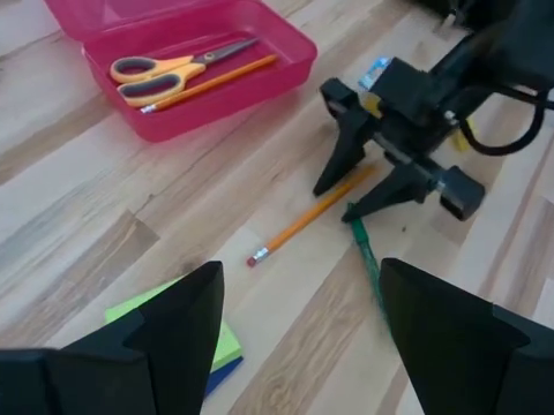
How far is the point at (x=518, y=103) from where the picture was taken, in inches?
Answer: 20.8 inches.
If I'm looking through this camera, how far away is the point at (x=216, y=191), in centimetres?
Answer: 35.7 centimetres.
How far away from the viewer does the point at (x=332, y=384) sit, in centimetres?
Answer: 29.4 centimetres.
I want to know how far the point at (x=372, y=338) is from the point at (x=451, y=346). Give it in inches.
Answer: 10.4 inches.
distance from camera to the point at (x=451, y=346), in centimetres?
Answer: 7.2 centimetres.
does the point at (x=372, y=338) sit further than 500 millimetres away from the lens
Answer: No.
